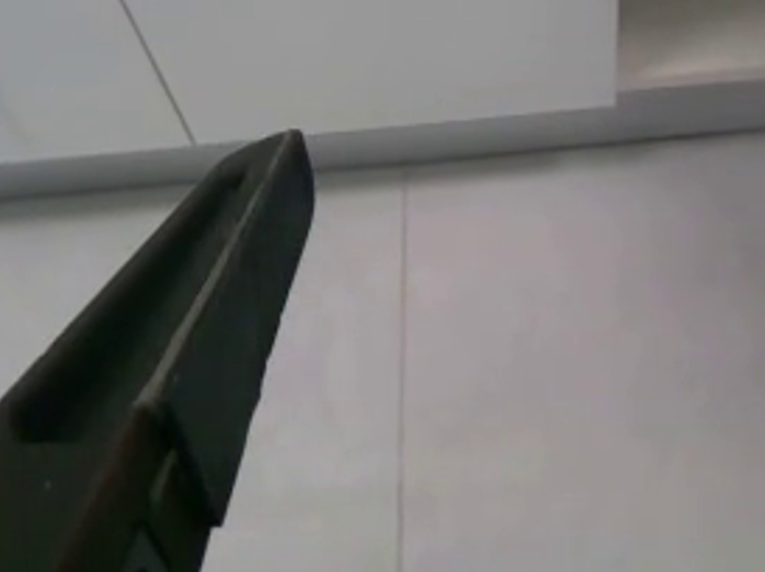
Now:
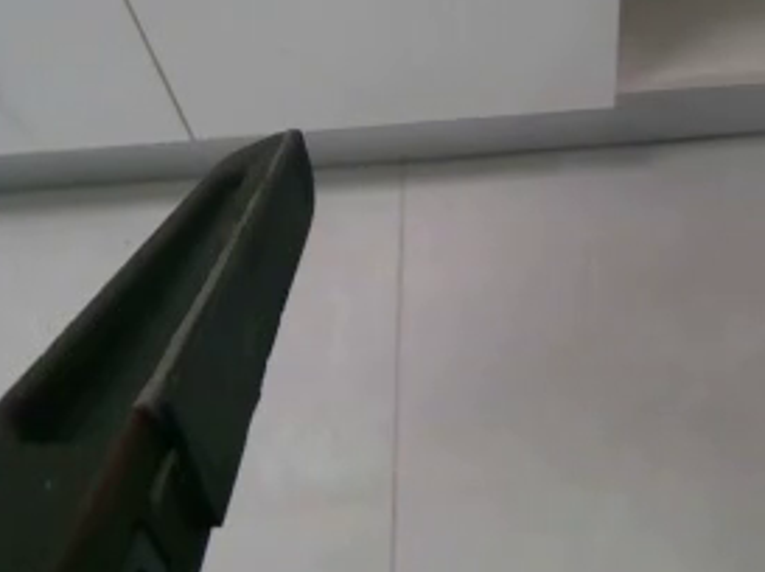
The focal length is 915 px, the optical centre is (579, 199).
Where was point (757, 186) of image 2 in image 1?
[759, 182]
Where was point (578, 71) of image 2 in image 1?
[576, 70]
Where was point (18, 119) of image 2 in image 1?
[20, 127]
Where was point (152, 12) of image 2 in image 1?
[151, 18]
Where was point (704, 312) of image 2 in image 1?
[708, 309]
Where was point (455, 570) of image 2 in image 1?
[462, 571]
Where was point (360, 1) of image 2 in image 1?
[358, 4]
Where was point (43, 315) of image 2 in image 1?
[48, 322]
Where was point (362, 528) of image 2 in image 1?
[369, 530]
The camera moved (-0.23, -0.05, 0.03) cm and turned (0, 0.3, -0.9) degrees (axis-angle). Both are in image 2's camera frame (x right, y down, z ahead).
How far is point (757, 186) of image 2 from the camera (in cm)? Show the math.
In image 1: (759, 182)
Lens distortion: small
Without the rotation = (759, 182) rotated by (0, -0.3, 0.9) degrees = (754, 185)
Parallax in x = 754 - 757 = -3 px, too small to triangulate
Depth by eye: about 92.5 cm
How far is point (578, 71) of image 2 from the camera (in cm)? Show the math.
In image 1: (576, 70)
Lens distortion: small
Without the rotation = (576, 70) rotated by (0, -0.3, 0.9) degrees = (573, 70)
Parallax in x = 573 - 578 = -5 px, too small to triangulate
Depth by eye: about 79.7 cm
